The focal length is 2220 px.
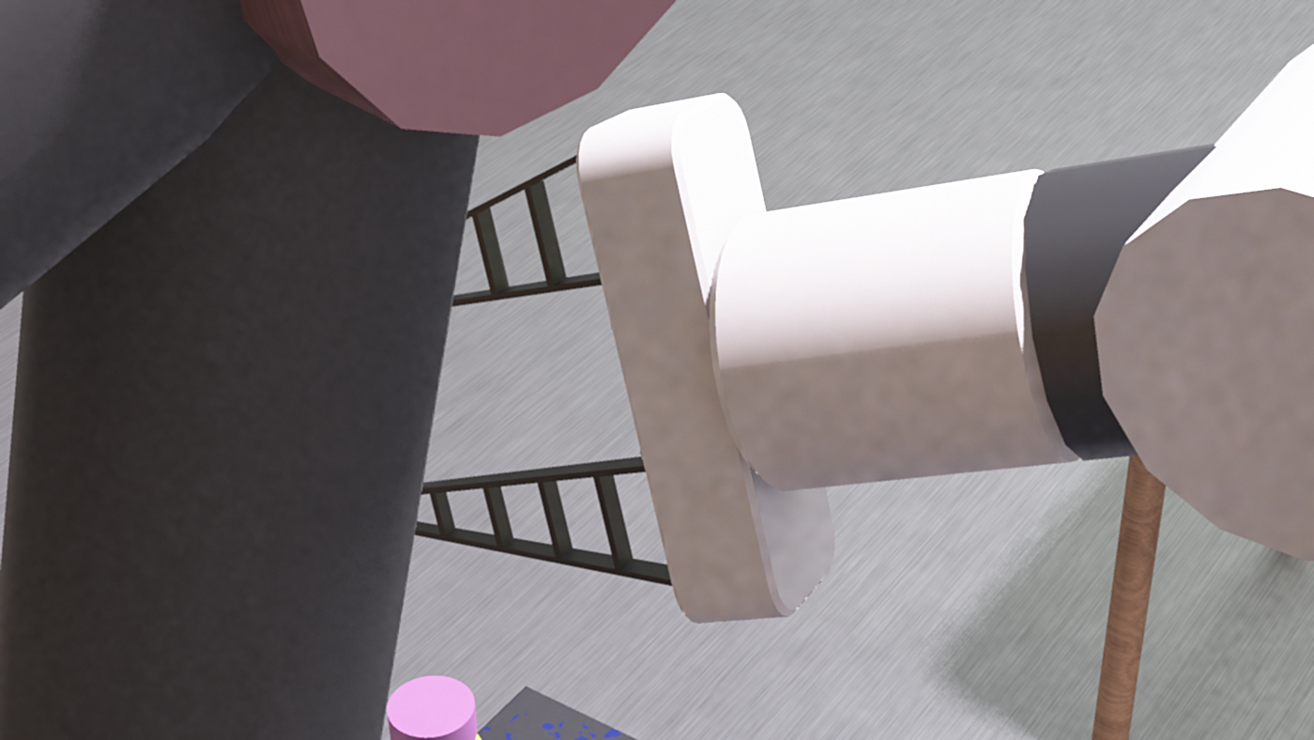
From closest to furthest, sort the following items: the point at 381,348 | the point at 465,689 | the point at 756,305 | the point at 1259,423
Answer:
1. the point at 381,348
2. the point at 1259,423
3. the point at 756,305
4. the point at 465,689

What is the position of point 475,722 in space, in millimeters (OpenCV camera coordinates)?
(-62, 121, 763)

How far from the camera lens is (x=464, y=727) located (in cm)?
75.3

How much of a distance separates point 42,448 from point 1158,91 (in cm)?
242.4

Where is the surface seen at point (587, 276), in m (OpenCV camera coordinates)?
(-0.018, -0.024, 0.575)

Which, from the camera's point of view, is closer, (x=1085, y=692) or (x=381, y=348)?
(x=381, y=348)

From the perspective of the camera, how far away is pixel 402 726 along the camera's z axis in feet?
2.47

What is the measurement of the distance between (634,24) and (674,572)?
0.783 ft

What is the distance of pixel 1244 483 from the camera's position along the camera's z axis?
0.49 metres

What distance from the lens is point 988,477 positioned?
2.06m

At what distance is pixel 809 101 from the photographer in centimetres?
265.1

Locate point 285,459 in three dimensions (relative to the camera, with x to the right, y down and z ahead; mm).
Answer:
(-59, 14, 354)

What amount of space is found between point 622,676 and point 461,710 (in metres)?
1.10

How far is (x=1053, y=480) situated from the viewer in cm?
205.2

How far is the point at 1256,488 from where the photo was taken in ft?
1.59

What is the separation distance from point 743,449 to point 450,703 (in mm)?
261

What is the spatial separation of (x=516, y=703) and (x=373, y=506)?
22.86 inches

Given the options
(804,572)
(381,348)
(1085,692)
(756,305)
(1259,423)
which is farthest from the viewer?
(1085,692)

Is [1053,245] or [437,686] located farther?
[437,686]

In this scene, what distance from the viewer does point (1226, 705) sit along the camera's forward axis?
5.933ft

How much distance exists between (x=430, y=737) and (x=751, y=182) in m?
0.27

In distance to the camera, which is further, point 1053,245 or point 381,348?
point 1053,245

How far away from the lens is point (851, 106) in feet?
8.66
